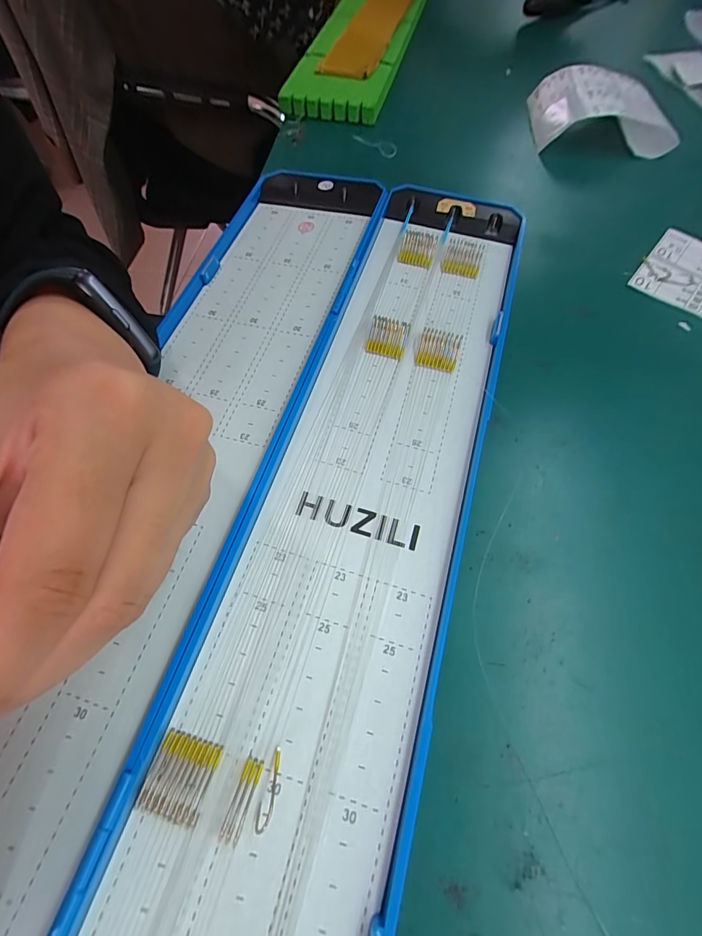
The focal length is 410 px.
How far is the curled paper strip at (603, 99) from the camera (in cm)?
30.3
